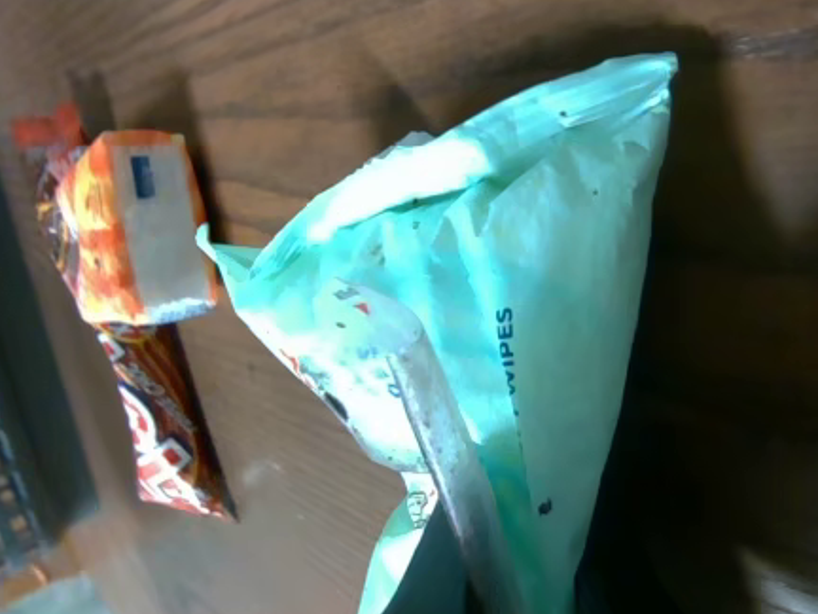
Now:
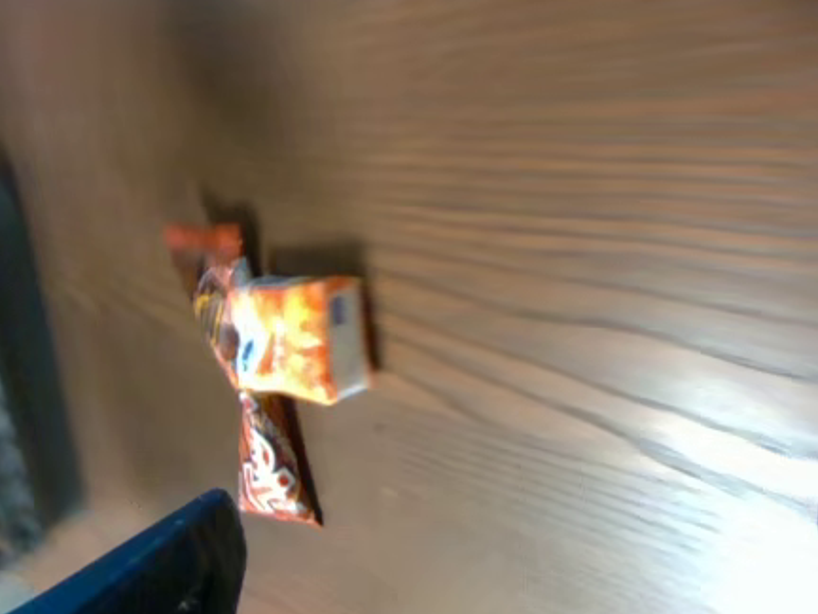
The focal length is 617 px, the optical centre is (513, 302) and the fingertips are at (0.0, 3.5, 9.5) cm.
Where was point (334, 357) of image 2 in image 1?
[135, 248]
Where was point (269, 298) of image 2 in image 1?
[71, 178]
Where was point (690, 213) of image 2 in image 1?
out of view
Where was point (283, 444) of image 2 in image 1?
[167, 406]
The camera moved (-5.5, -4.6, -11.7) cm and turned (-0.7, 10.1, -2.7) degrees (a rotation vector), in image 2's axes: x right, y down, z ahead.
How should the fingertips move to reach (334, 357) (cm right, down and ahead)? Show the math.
Same point in image 1: (135, 248)
Lens distortion: small
Corrected for the turn = (135, 248) rotated by (0.7, -10.1, 2.7) degrees = (-32, 209)
Parallax in x = -32 - 334 = -366 px
Pixels from centre = -32 - 513 = -545 px
Depth = (focal length · move right - pixels from centre · move ahead) / parallax = (617 · (-5.5) - (-545) · (-11.7)) / (-366) = (-3393.5 - 6376.5) / (-366) = -9770 / (-366) = 26.7 cm
Right of the camera = (x - centre x) · depth / focal length = (334 - 513) · 26.7 / 617 = -7.7 cm
Down from the camera = (y - centre y) · depth / focal length = (357 - 302) · 26.7 / 617 = 2.4 cm
Offset = (right, down, depth) - fingertips = (-7.7, 2.4, 26.7) - (0.0, 3.5, 9.5) = (-7.7, -1.1, 17.2) cm
Is that point where the fingertips would close? no
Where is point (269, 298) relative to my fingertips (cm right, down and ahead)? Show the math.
Same point in image 1: (71, 178)
Lens distortion: small
Corrected for the turn = (71, 178) rotated by (0.7, -10.1, 2.7) degrees = (-113, 122)
Parallax in x = -113 - 269 = -382 px
Pixels from centre = -113 - 513 = -626 px
Depth = (focal length · move right - pixels from centre · move ahead) / parallax = (617 · (-5.5) - (-626) · (-11.7)) / (-382) = (-3393.5 - 7324.2) / (-382) = -10717.7 / (-382) = 28.1 cm
Right of the camera = (x - centre x) · depth / focal length = (269 - 513) · 28.1 / 617 = -11.1 cm
Down from the camera = (y - centre y) · depth / focal length = (298 - 302) · 28.1 / 617 = -0.2 cm
Offset = (right, down, depth) - fingertips = (-11.1, -0.2, 28.1) - (0.0, 3.5, 9.5) = (-11.1, -3.7, 18.6) cm
Is that point where the fingertips would close? no
